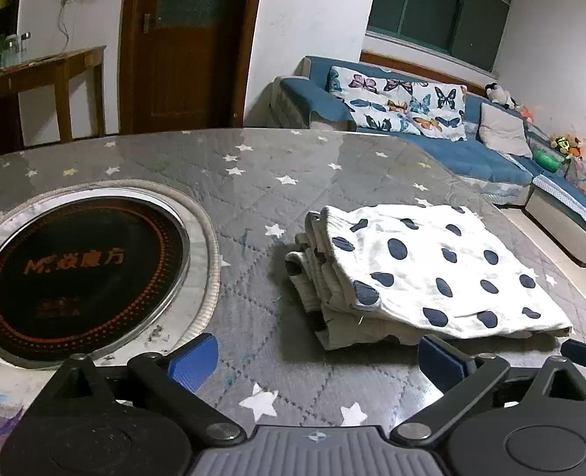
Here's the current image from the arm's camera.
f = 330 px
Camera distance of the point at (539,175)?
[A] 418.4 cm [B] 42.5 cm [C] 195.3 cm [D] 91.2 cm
C
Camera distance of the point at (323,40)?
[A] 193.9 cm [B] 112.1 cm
A
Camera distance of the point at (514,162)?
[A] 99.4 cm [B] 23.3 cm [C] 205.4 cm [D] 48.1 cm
C
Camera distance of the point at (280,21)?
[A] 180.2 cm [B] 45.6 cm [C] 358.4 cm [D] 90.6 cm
A
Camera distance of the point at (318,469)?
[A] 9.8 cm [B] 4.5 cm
B
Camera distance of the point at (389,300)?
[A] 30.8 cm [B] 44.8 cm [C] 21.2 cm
C
